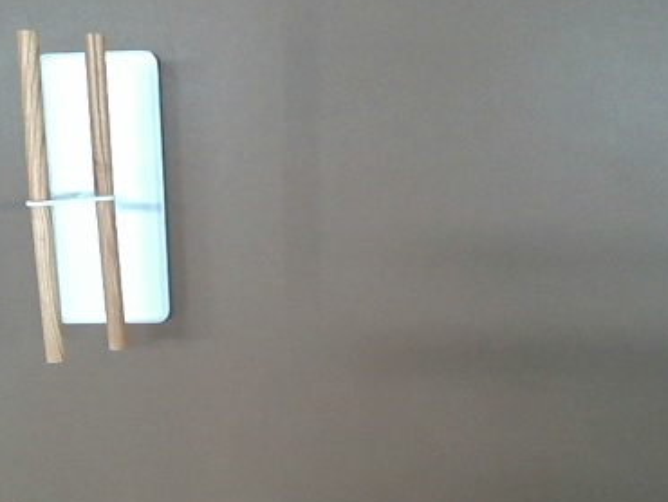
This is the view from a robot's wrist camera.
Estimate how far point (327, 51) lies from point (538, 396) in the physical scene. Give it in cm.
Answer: 37.0 cm.
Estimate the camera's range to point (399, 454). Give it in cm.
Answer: 66.7 cm.
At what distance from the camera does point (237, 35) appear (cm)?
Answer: 61.0 cm.
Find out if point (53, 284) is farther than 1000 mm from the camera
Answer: No.
